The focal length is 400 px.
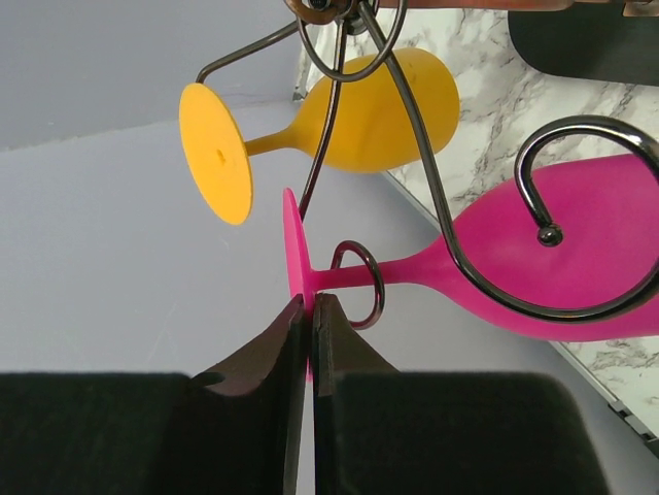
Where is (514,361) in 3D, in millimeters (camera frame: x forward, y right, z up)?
(486, 219, -131)

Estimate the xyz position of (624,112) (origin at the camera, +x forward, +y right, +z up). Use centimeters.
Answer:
(35.0, 25.5, 12.3)

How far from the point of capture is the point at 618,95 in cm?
34.9

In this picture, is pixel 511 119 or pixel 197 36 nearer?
pixel 511 119

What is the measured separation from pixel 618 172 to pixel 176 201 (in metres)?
0.47

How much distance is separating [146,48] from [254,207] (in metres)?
0.24

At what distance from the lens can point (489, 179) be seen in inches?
18.48

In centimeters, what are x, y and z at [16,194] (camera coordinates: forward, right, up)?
(44.9, -35.6, 6.6)

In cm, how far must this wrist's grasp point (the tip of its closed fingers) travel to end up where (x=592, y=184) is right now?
12.1

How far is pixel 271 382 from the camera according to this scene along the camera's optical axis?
0.07m

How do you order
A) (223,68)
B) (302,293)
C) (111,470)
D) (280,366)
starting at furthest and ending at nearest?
(223,68)
(302,293)
(280,366)
(111,470)

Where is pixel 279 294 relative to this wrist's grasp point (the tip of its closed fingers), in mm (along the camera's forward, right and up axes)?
(309, -54, -28)

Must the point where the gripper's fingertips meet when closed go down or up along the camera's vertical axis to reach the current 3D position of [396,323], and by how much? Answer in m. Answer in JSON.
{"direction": "down", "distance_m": 0.064}

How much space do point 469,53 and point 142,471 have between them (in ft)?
1.63

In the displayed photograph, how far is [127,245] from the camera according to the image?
444 mm

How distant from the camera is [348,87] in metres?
0.24

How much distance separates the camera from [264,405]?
0.06 metres

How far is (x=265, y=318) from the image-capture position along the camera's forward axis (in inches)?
17.05

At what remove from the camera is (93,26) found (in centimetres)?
45.8

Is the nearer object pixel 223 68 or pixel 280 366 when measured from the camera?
pixel 280 366

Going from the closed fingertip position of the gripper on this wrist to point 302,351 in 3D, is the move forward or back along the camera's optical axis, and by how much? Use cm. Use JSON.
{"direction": "back", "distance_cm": 3.2}

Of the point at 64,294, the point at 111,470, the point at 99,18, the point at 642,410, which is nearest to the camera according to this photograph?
the point at 111,470

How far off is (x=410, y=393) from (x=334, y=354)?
0.190ft

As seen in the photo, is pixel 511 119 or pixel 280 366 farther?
pixel 511 119

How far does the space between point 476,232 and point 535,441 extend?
144 mm

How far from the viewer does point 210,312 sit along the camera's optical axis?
42.1 cm

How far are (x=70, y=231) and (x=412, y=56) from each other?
1.294ft
